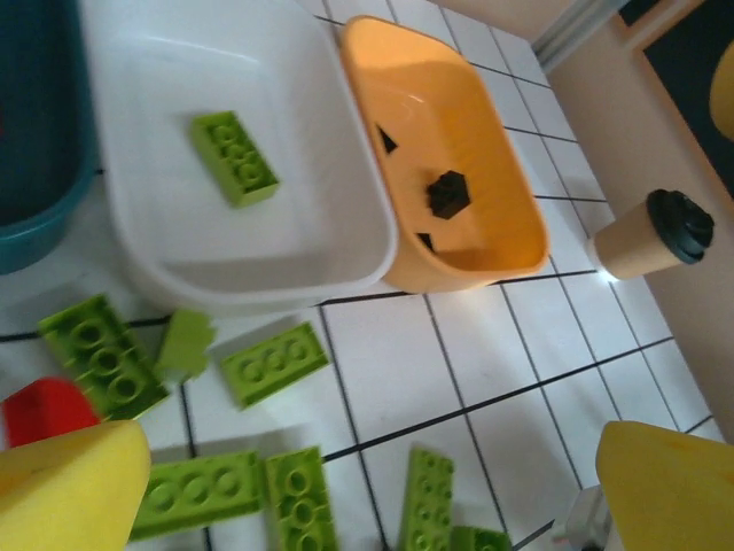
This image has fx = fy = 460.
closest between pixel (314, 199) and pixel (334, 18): pixel (314, 199)
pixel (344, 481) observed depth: 10.9 inches
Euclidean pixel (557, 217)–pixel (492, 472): 12.9 inches
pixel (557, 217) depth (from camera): 21.4 inches
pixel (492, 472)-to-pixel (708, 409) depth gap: 8.2 inches
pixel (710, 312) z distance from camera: 23.5 inches
